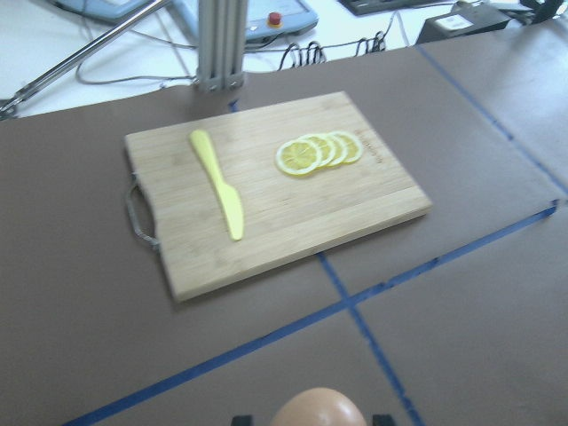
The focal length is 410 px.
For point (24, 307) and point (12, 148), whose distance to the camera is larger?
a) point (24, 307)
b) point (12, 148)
b
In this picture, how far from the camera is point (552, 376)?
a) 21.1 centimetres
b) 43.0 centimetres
b
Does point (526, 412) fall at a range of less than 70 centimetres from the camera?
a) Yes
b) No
a
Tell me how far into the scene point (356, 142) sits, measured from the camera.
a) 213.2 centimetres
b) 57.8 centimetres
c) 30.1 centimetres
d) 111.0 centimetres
b
